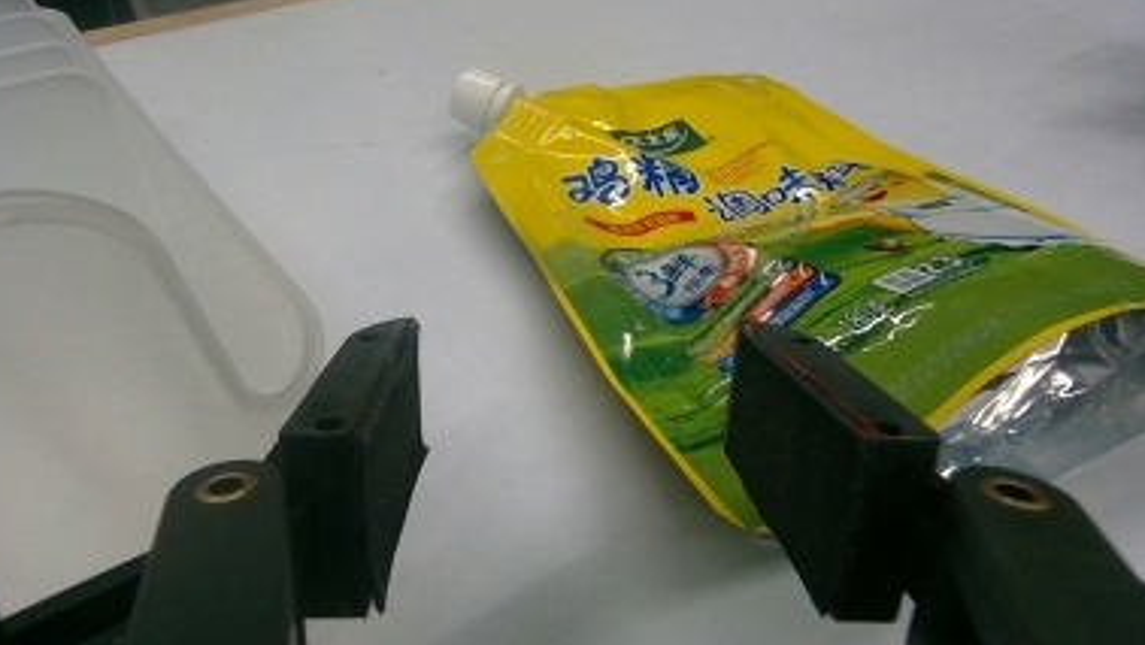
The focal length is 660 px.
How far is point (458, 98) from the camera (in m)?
0.237
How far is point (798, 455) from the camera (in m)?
0.082
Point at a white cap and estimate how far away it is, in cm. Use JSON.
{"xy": [483, 95], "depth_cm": 23.3}
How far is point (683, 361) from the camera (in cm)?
14.4
